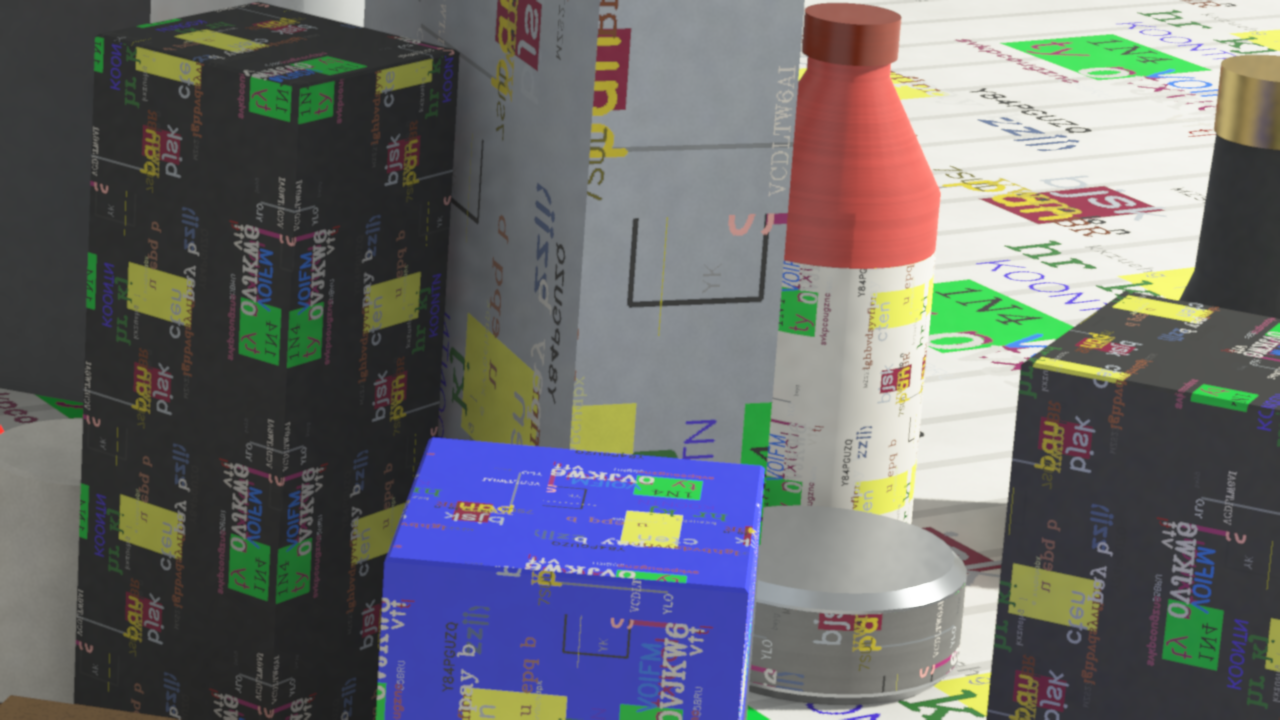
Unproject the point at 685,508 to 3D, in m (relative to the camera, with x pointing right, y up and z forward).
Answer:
(0.009, -0.030, 0.877)

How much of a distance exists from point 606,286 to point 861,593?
0.216 m

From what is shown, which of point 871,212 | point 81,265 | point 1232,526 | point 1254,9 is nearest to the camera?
point 1232,526

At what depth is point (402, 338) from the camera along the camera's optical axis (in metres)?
1.170

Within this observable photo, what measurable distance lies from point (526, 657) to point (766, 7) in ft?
0.965

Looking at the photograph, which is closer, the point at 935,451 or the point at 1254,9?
the point at 935,451

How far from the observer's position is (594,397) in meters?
1.107

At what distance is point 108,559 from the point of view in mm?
1186

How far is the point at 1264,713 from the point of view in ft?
3.075

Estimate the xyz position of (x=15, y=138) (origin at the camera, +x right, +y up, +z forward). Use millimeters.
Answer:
(-212, 75, 1498)

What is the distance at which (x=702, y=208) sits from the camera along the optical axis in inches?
43.40

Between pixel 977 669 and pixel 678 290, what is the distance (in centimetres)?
26.5

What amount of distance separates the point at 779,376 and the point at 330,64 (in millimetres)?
271

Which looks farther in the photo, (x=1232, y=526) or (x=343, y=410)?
(x=343, y=410)

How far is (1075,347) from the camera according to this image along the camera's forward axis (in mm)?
954

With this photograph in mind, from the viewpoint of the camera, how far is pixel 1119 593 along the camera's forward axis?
945 mm

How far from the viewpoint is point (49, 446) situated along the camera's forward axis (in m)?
1.247

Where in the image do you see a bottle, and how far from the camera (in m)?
[852, 277], 1.349 m
